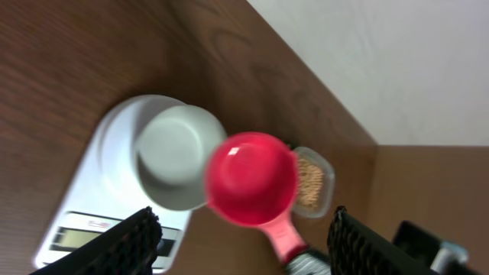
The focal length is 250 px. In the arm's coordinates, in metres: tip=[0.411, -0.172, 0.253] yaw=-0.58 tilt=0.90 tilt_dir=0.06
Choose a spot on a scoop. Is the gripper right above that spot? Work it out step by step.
Scoop: pixel (252, 177)
Going straight down, the gripper lands at: (85, 172)
Error right in the picture: about 0.063 m
Error up in the picture: about 0.008 m (measured parallel to the ground, though from here the point appears below the landing spot)
Picture right, in the arm's axes = (cos(yaw), sin(yaw)) = (cos(-0.58), sin(-0.58)) = (0.836, -0.548)
Picture up, in the arm's axes = (-sin(yaw), cos(yaw)) = (0.548, 0.836)
Move = error right * picture right + error up * picture up = 0.063 * (0.836, -0.548) + 0.008 * (0.548, 0.836) = (0.057, -0.028) m
New position = tip + move = (0.411, -0.172) + (0.057, -0.028) = (0.468, -0.200) m
Distance to move = sqrt(0.057^2 + (-0.028)^2) = 0.064 m
Lined up (within 0.02 m)? 0.064 >= 0.02, so no
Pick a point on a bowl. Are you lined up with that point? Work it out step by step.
Bowl: pixel (177, 156)
Going straight down, the gripper lands at: (85, 172)
Error right in the picture: about 0.098 m
Error up in the picture: about 0.016 m
Picture right, in the arm's axes = (cos(yaw), sin(yaw)) = (cos(-0.58), sin(-0.58)) = (0.836, -0.548)
Picture up, in the arm's axes = (-sin(yaw), cos(yaw)) = (0.548, 0.836)
Move = error right * picture right + error up * picture up = 0.098 * (0.836, -0.548) + 0.016 * (0.548, 0.836) = (0.091, -0.040) m
New position = tip + move = (0.411, -0.172) + (0.091, -0.040) = (0.502, -0.212) m
Distance to move = sqrt(0.091^2 + (-0.040)^2) = 0.099 m
Lined up (within 0.02 m)? 0.099 >= 0.02, so no
